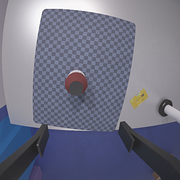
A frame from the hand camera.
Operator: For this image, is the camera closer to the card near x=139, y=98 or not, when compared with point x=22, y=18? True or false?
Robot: false
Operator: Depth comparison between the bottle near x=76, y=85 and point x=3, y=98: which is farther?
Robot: point x=3, y=98
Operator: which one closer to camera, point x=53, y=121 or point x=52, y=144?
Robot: point x=53, y=121
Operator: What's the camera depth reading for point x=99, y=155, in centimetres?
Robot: 161.8 cm
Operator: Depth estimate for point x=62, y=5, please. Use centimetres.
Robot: 30.2 cm
